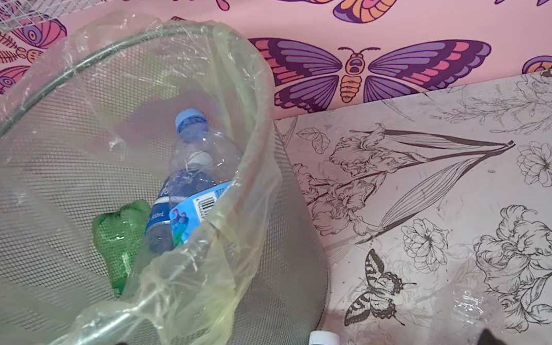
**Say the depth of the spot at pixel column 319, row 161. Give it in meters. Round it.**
The camera is 0.54 m from the spot at pixel column 319, row 161.

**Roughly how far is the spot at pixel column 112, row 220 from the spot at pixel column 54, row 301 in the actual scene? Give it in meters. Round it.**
Around 0.08 m, point to point.

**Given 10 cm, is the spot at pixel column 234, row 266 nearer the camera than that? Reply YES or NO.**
NO

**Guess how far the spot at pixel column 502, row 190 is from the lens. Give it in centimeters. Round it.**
I'd say 42 cm.

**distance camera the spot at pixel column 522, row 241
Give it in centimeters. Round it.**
I'd estimate 38 cm.

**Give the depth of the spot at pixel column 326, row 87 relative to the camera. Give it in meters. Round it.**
Close to 0.57 m.

